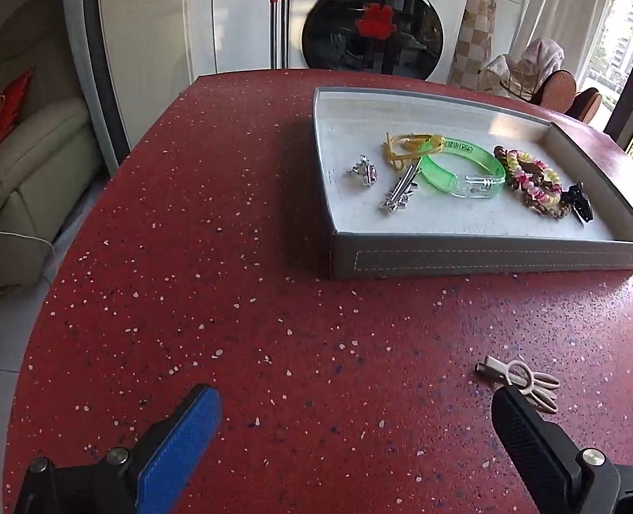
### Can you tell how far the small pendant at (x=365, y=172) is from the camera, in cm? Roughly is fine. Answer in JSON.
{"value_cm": 23}

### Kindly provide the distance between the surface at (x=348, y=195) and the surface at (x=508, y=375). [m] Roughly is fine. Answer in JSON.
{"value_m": 0.15}

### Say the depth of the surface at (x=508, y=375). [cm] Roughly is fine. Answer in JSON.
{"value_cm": 13}

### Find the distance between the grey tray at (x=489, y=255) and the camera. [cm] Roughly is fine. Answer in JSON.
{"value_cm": 17}

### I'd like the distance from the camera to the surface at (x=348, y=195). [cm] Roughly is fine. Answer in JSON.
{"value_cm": 23}

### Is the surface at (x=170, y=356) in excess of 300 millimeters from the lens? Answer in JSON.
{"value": false}

